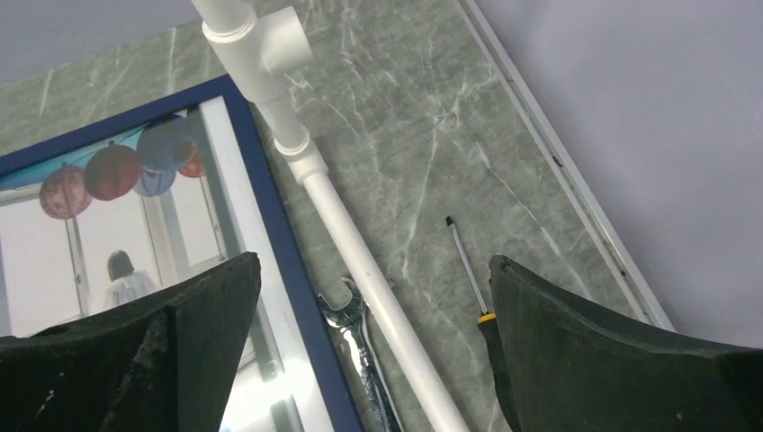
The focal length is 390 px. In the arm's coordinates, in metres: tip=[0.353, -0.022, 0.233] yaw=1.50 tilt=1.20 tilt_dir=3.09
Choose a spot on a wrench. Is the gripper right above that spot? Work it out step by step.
Wrench: pixel (345, 319)
Spot straight below the gripper: (396, 311)
Error right in the image ≈ -0.047 m
Error up in the image ≈ -0.005 m
Image right, in the arm's axes = (cos(yaw), sin(yaw)) = (cos(1.50), sin(1.50)) = (0.071, 0.997)
Image up, in the arm's axes = (-sin(yaw), cos(yaw)) = (-0.997, 0.071)
Move = error right · image right + error up · image up = -0.047 · (0.071, 0.997) + (-0.005) · (-0.997, 0.071) = (0.002, -0.047) m
New position = tip + move = (0.353, -0.022) + (0.002, -0.047) = (0.355, -0.069) m
Length of the move = √(0.002² + (-0.047)²) = 0.047 m
Lined up (within 0.02 m)? 0.047 ≥ 0.02, so no
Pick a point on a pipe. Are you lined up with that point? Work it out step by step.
Pipe: pixel (261, 45)
Spot straight below the gripper: (396, 311)
Error right in the image ≈ -0.078 m
Error up in the image ≈ 0.152 m
Image right, in the arm's axes = (cos(yaw), sin(yaw)) = (cos(1.50), sin(1.50)) = (0.071, 0.997)
Image up, in the arm's axes = (-sin(yaw), cos(yaw)) = (-0.997, 0.071)
Move = error right · image right + error up · image up = -0.078 · (0.071, 0.997) + 0.152 · (-0.997, 0.071) = (-0.157, -0.067) m
New position = tip + move = (0.353, -0.022) + (-0.157, -0.067) = (0.196, -0.089) m
Length of the move = √((-0.157)² + (-0.067)²) = 0.171 m
Lined up (within 0.02 m)? 0.171 ≥ 0.02, so no
